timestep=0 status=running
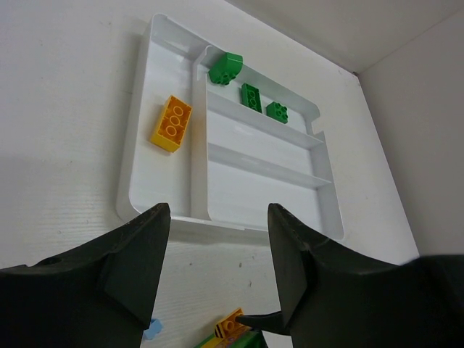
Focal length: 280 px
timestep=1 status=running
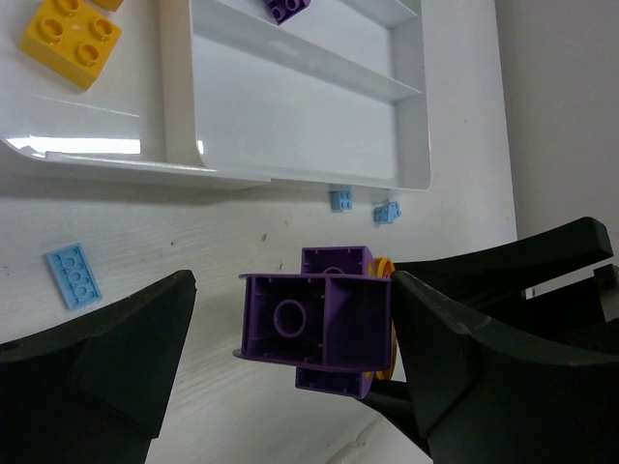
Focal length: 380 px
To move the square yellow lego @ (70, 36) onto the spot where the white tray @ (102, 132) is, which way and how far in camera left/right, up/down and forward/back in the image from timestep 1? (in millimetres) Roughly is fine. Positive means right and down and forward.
1, 39, 26
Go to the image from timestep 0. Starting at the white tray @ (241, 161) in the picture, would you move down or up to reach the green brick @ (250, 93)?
up
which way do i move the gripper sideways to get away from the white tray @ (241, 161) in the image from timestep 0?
left
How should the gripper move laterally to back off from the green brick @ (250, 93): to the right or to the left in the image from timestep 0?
left
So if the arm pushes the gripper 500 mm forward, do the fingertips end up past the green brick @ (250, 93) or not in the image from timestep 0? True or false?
True.
